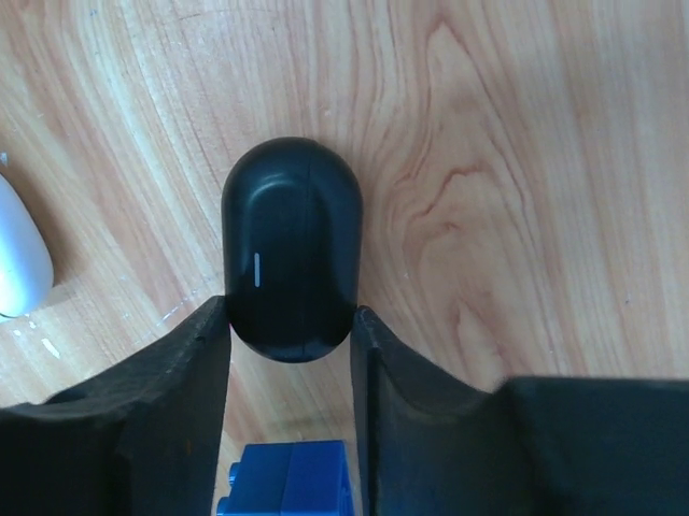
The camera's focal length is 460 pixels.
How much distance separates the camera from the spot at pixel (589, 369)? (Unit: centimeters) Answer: ~16.0 centimeters
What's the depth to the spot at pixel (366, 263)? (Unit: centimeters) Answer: ~14.8 centimeters
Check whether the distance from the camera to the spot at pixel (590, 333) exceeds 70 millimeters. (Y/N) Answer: Y
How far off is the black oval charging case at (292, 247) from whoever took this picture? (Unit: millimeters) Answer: ~124 millimeters
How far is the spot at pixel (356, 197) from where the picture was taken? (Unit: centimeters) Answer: ~12.7 centimeters
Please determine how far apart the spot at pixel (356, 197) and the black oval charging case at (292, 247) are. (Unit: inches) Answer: ~0.9 inches
